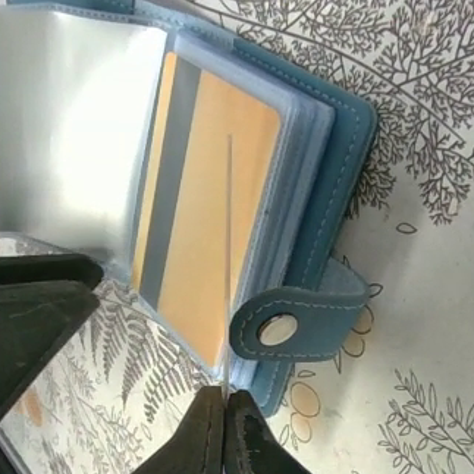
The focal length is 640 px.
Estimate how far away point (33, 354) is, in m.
0.22
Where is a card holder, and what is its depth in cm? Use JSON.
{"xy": [291, 323], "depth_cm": 16.2}
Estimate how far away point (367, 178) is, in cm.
15.9
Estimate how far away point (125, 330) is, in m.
0.28
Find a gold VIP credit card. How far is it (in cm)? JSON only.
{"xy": [213, 128], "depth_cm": 18.1}
